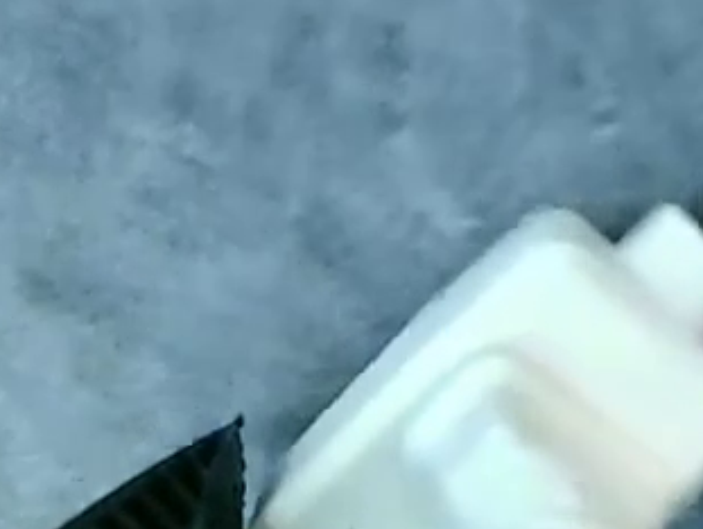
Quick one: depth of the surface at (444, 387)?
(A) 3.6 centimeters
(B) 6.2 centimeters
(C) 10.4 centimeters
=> C
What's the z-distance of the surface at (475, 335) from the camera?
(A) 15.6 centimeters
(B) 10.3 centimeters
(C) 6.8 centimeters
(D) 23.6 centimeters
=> B
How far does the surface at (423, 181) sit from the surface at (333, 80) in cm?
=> 1.6 centimeters.
